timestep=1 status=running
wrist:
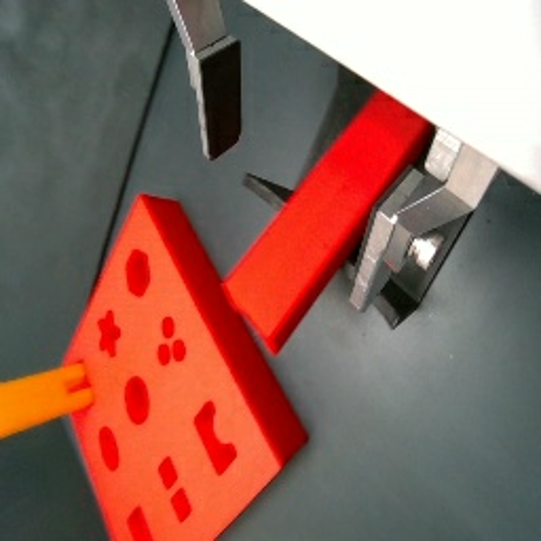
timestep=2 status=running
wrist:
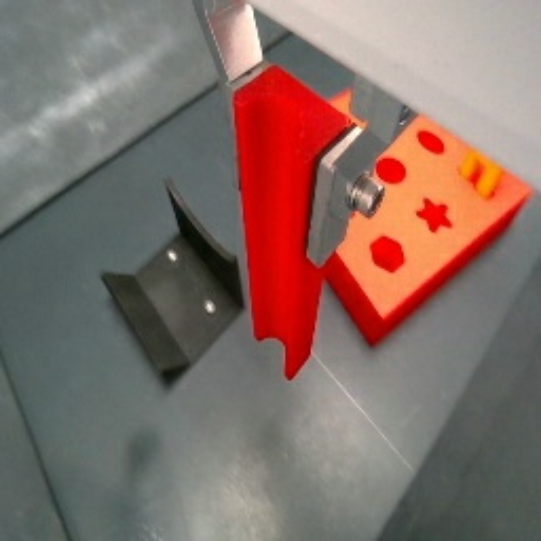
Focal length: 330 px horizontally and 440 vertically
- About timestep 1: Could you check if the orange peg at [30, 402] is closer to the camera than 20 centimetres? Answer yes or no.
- no
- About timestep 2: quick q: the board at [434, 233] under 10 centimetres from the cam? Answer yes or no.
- no
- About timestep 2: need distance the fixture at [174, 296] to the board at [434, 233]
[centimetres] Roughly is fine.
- 29 centimetres
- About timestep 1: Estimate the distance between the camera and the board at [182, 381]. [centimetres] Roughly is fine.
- 29 centimetres
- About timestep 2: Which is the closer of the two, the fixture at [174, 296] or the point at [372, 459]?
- the point at [372, 459]
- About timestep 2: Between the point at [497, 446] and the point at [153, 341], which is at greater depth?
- the point at [153, 341]
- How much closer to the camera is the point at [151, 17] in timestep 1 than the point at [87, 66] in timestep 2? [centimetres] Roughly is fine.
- 13 centimetres
